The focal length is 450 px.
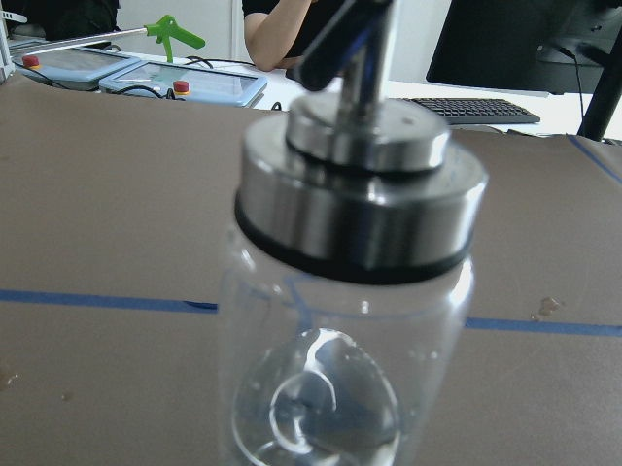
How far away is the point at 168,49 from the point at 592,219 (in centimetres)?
102.4

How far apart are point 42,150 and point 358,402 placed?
1.374ft

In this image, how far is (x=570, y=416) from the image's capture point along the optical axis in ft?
0.809

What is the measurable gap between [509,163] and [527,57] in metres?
0.285

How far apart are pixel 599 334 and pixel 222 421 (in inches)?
10.15

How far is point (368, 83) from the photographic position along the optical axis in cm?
11.4

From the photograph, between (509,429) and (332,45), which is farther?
(509,429)

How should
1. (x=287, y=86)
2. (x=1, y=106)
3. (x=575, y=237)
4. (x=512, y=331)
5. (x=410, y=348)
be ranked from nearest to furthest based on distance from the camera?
(x=410, y=348)
(x=512, y=331)
(x=575, y=237)
(x=1, y=106)
(x=287, y=86)

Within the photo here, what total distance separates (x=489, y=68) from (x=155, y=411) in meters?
0.720

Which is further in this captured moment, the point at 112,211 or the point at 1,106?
the point at 1,106

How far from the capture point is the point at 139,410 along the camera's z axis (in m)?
0.220

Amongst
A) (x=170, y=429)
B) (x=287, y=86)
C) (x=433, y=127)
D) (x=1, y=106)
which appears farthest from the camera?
(x=287, y=86)

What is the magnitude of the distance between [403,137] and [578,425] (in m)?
0.212

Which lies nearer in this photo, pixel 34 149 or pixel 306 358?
pixel 306 358

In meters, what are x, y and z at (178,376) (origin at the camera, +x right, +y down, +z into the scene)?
(-0.071, 0.077, 0.239)

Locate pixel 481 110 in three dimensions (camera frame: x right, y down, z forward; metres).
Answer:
(0.397, -0.285, 1.053)

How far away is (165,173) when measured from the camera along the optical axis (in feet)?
1.422

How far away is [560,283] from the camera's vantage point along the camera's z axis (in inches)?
13.90

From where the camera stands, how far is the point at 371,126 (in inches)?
4.78

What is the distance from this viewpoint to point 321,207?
0.411 feet

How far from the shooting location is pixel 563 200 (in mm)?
488

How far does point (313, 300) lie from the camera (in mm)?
157

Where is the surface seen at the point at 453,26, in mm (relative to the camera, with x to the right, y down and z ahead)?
(211, -306, 670)
